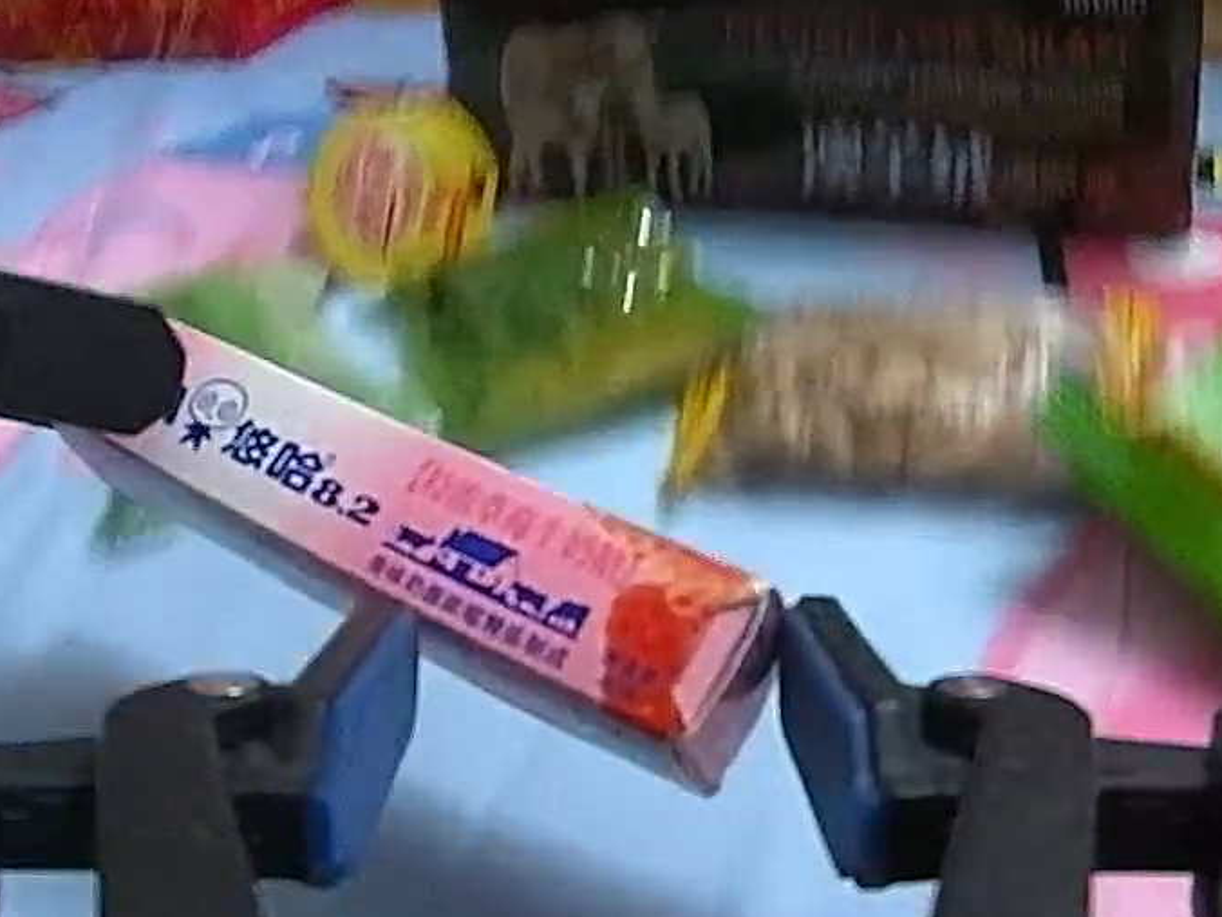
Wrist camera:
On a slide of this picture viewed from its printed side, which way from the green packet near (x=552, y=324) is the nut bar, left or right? right
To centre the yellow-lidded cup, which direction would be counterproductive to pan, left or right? right
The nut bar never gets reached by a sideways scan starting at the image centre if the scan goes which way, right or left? left
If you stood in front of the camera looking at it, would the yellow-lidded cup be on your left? no
